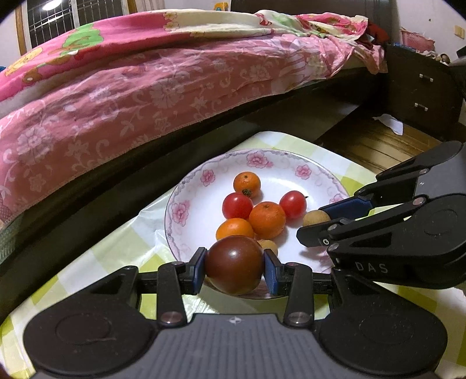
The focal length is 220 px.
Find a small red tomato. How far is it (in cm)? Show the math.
Pixel: (236, 205)
Opposite edges: (222, 205), (253, 206)
Span in pixels = sqrt((253 - 222)^2 + (206 - 205)^2) = 31 px
True span ≈ 3.0 cm
Depth = focal length * true span / span in pixels = 220 * 3.0 / 31 = 21.3 cm
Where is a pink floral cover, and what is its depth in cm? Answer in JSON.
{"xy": [84, 103], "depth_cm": 17.0}
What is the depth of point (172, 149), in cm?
26.4
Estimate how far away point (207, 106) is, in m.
0.273
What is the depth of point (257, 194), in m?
0.246
